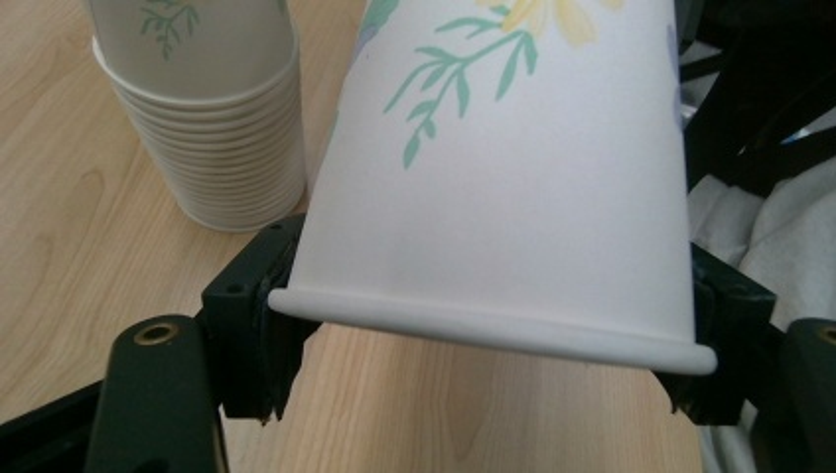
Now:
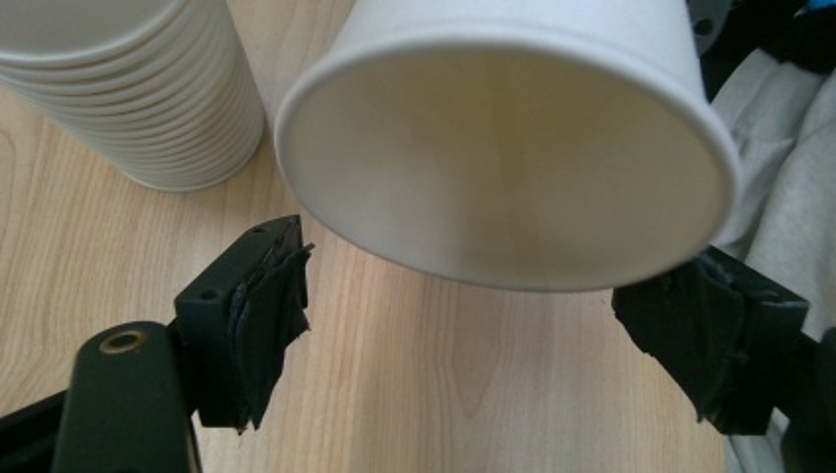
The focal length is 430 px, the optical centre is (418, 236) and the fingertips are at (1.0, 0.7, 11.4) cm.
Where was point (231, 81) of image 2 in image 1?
[291, 146]
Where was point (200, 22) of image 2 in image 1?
[283, 99]
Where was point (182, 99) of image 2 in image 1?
[255, 149]
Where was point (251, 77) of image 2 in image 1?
[302, 149]
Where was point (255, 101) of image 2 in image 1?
[301, 168]
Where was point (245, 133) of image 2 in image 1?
[290, 189]
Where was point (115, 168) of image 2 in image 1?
[179, 206]
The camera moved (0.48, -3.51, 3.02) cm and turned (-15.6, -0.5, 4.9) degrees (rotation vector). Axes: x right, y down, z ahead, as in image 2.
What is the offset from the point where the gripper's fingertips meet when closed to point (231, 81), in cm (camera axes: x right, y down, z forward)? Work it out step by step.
Same point in image 1: (291, 146)
Lens distortion: small
Corrected for the turn = (291, 146) rotated by (15.6, 0.5, -4.9) degrees = (270, 26)
Shift in y = 26 − 81 = -55 px
Pixels from centre = 26 − 236 = -210 px
Depth = (focal length × move down − pixels from centre × move ahead) / shift = (430 × (-3.51) − (-210) × 3.02) / (-55) = (-1509.3 − (-634.2)) / (-55) = -875.1 / (-55) = 15.9 cm
Right of the camera = (x − centre x) × depth / focal length = (231 − 418) × 15.9 / 430 = -6.9 cm
Down from the camera = (y − centre y) × depth / focal length = (81 − 236) × 15.9 / 430 = -5.7 cm
Offset = (right, down, depth) − fingertips = (-6.9, -5.7, 15.9) − (1.0, 0.7, 11.4) = (-7.9, -6.4, 4.5) cm
Between the fingers? no
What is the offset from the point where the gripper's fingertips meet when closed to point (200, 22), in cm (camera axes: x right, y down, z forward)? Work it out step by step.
Same point in image 1: (283, 99)
Lens distortion: small
Corrected for the turn = (283, 99) rotated by (15.6, 0.5, -4.9) degrees = (251, -31)
Shift in y = -31 − 22 = -53 px
Pixels from centre = -31 − 236 = -267 px
Depth = (focal length × move down − pixels from centre × move ahead) / shift = (430 × (-3.51) − (-267) × 3.02) / (-53) = (-1509.3 − (-806.34)) / (-53) = -702.96 / (-53) = 13.3 cm
Right of the camera = (x − centre x) × depth / focal length = (200 − 418) × 13.3 / 430 = -6.7 cm
Down from the camera = (y − centre y) × depth / focal length = (22 − 236) × 13.3 / 430 = -6.6 cm
Offset = (right, down, depth) − fingertips = (-6.7, -6.6, 13.3) − (1.0, 0.7, 11.4) = (-7.7, -7.3, 1.9) cm
Between the fingers? no
